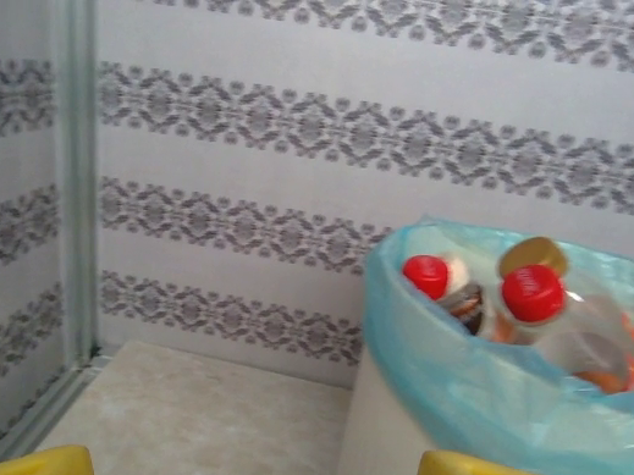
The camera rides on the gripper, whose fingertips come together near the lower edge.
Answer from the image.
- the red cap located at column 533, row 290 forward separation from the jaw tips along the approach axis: 0.163 metres.
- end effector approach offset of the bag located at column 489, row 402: 0.101 metres.
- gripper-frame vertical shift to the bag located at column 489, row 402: 0.062 metres down.
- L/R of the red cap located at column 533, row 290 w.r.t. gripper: Right.
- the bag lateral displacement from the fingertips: 0.103 metres to the right.
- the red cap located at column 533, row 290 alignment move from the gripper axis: 0.149 metres to the right and 0.037 metres down.
